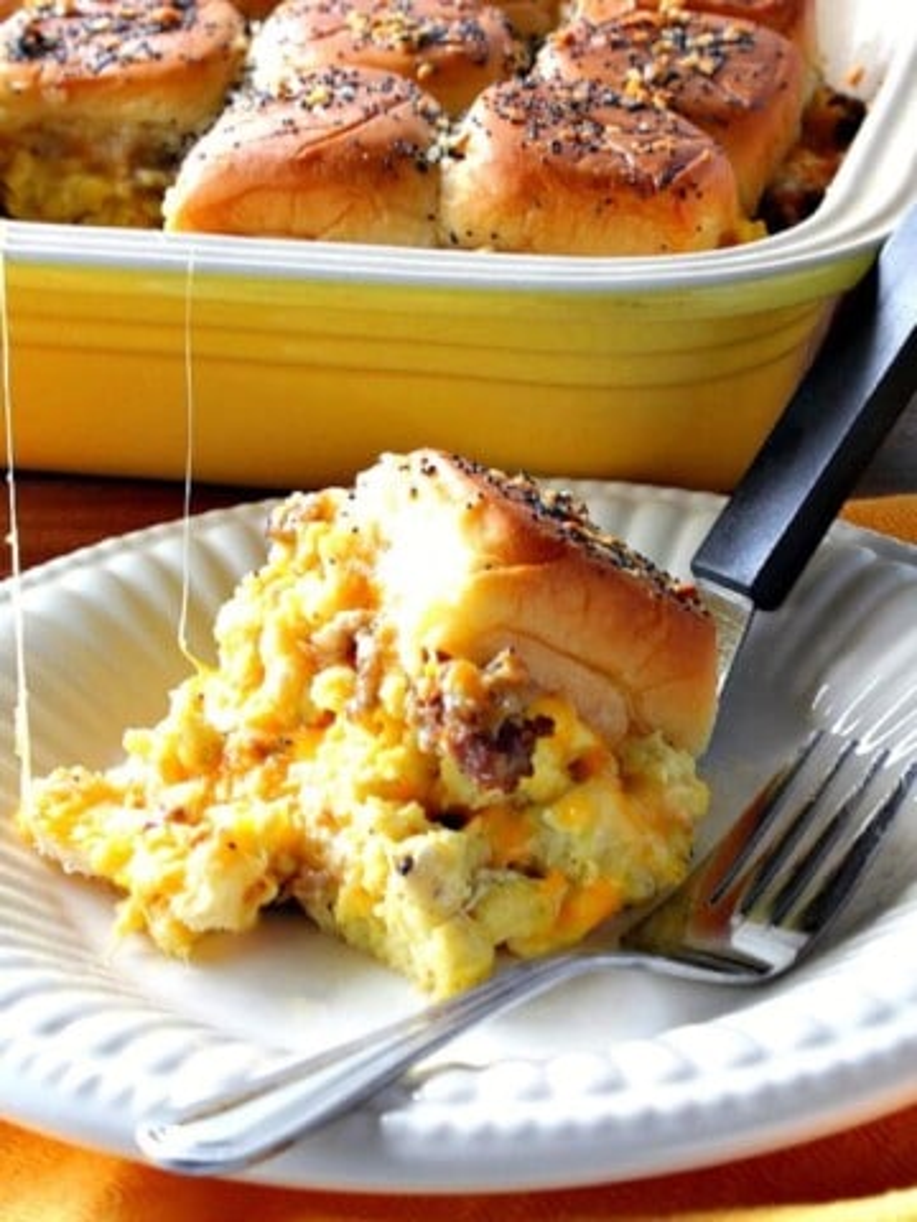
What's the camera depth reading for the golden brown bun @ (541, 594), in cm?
The golden brown bun @ (541, 594) sits 53.4 cm from the camera.

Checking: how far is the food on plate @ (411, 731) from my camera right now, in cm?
The food on plate @ (411, 731) is at a depth of 53.1 cm.

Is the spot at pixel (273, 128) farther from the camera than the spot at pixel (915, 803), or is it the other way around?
Of the spot at pixel (273, 128) and the spot at pixel (915, 803), the more distant from the viewpoint is the spot at pixel (273, 128).

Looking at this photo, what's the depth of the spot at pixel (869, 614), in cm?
From the lens, the spot at pixel (869, 614) is about 61.5 cm away.

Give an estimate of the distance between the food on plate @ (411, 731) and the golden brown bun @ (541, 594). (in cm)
The segment joining the food on plate @ (411, 731) and the golden brown bun @ (541, 594) has a length of 3.0 cm.

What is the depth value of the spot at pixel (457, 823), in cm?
The camera is separated from the spot at pixel (457, 823) by 53.3 cm.

